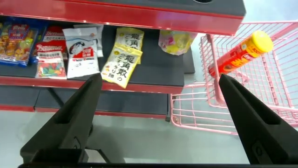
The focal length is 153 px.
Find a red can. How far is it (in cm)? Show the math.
Location: (242, 51)
Opposite edges: (238, 43), (248, 61)
Size in pixels = √((248 − 238)² + (61 − 43)²) = 21 px
True size ≈ 6.4 cm
Depth = focal length × true size / size in pixels = 153 × 6.4 / 21 = 46.6 cm
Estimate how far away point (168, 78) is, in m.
0.69
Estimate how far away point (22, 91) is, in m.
1.01
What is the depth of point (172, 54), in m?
0.72
